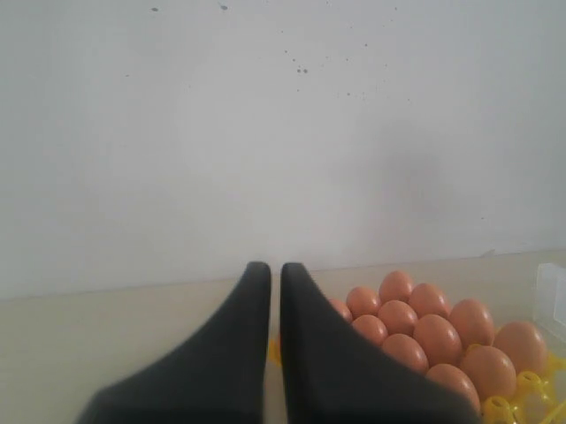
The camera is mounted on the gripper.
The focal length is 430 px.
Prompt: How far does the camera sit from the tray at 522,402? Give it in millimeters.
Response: 345 millimeters.

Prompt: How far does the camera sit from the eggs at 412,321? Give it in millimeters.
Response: 436 millimeters.

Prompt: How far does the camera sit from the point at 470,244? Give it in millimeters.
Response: 719 millimeters.

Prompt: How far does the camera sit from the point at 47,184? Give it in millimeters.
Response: 646 millimeters.

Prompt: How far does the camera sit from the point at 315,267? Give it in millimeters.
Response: 716 millimeters.

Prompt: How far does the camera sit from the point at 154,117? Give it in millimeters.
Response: 631 millimeters.

